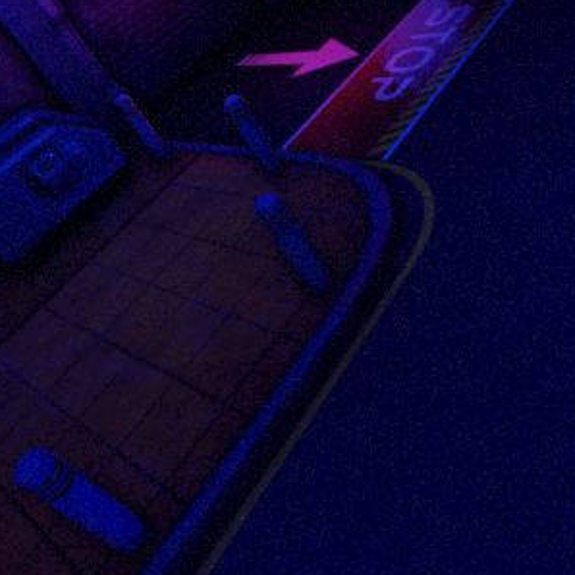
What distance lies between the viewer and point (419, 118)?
7.02m

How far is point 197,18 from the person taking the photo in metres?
11.5

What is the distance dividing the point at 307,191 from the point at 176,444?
9.45ft

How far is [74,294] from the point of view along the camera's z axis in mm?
7641

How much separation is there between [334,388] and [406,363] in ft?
1.99

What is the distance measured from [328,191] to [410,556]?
12.1 feet

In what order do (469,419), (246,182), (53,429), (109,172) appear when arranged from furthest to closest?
(109,172)
(246,182)
(53,429)
(469,419)

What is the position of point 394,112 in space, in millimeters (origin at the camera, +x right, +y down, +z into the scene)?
(1350, -2197, 7379)

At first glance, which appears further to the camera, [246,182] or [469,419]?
[246,182]

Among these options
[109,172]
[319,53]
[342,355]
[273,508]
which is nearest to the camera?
[273,508]

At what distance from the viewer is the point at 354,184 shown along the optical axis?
6428 mm

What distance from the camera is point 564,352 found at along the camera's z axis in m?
4.23

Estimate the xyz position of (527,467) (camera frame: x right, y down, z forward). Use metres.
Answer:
(1.51, 1.09, 3.90)

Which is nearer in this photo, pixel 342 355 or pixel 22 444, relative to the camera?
pixel 342 355

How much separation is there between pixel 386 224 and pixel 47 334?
3.94 metres

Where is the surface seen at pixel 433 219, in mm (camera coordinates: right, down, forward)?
(1412, -670, 5768)

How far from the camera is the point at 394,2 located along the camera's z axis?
9760 mm

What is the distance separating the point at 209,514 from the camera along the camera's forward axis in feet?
15.5

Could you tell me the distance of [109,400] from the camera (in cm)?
604

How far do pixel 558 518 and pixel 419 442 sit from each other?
1025mm

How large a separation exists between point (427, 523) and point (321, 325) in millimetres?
1808

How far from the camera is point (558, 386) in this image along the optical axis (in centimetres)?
410

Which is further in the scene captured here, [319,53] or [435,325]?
[319,53]
